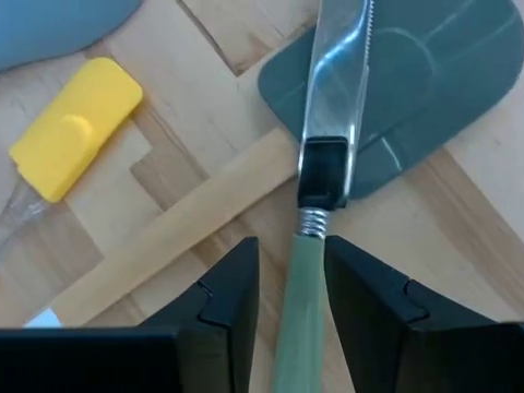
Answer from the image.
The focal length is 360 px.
### Which horizontal direction does the knife at 323,164 take toward the grey-green spatula at 430,75 in this image, right or left?
right

### If the yellow block at 79,124 stays put, which way does the knife at 323,164 go to reach it, right or left?
left

### Compared to the grey-green spatula at 430,75, which way vertically is the knife at 323,164 in the image, down or up?
down

